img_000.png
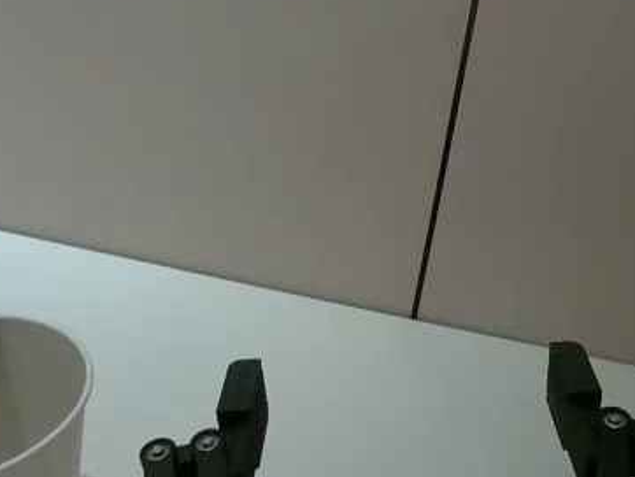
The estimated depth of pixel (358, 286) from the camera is 50.3 cm.
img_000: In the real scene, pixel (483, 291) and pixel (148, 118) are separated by 26.0 cm, point to point.
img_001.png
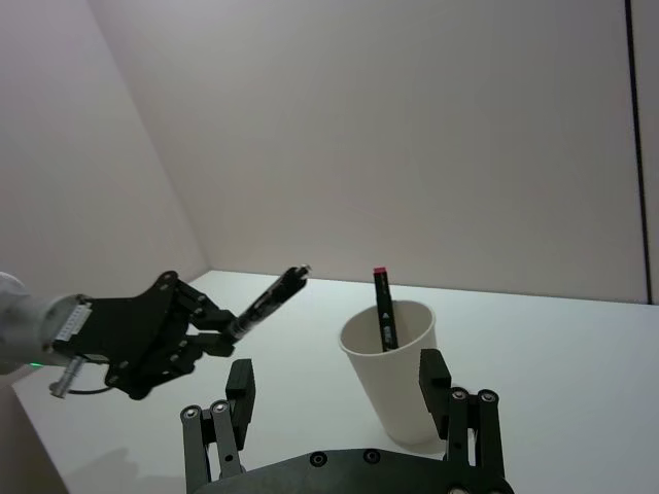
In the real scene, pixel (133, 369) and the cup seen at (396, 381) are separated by 21.2 cm, point to point.
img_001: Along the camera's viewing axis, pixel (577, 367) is 38.9 cm out.
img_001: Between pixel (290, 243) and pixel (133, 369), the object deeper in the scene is pixel (290, 243).
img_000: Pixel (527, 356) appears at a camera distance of 48.0 cm.
